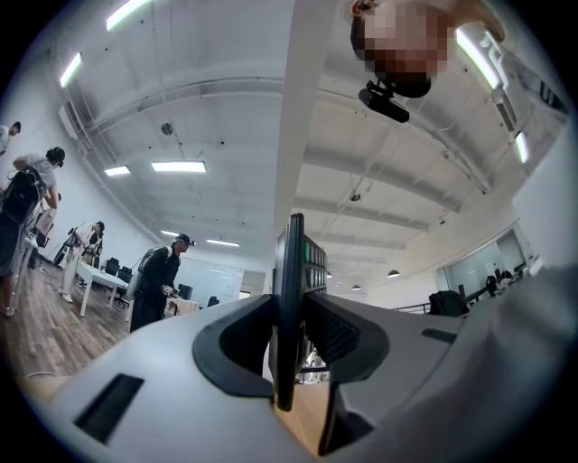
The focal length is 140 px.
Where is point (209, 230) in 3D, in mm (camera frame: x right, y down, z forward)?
(-3622, 4, 5811)

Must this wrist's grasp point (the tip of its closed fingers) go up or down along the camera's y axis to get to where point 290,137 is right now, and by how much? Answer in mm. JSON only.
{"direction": "up", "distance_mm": 735}

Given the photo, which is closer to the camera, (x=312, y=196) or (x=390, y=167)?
(x=390, y=167)

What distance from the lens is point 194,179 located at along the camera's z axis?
333.0cm

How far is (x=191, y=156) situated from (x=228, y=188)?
4.199 feet

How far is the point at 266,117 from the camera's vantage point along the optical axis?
1.984m

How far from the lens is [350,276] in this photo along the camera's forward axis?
742.2 cm

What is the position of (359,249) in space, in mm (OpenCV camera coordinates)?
(3307, 875, 5816)

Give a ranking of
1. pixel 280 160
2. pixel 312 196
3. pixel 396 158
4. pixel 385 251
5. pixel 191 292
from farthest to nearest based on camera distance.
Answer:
1. pixel 385 251
2. pixel 191 292
3. pixel 312 196
4. pixel 396 158
5. pixel 280 160

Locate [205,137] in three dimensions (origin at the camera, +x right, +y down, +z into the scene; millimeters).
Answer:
(-1719, -1950, 2285)

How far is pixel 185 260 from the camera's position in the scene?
17.322 feet

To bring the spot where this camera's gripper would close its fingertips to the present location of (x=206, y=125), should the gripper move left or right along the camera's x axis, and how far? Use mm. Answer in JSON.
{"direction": "left", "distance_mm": 1606}

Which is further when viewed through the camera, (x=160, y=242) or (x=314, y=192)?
(x=160, y=242)

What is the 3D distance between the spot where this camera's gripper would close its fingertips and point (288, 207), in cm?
151.4

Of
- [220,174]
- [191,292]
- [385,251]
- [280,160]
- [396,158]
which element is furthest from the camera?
[385,251]

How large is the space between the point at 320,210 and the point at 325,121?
2.378m

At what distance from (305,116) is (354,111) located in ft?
5.005

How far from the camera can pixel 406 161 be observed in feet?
7.399

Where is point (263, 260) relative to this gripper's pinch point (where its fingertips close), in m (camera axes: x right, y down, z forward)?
(-1.111, 1.342, 5.933)

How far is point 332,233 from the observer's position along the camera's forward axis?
5.185m

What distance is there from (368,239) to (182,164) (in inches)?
253.52

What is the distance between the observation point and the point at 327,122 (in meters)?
1.962

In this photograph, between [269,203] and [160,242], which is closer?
[269,203]

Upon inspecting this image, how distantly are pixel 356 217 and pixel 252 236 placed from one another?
421.3 cm

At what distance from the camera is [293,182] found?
126.7 centimetres

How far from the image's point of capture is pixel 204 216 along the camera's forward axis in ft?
16.048

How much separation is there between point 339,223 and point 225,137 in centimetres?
413.3
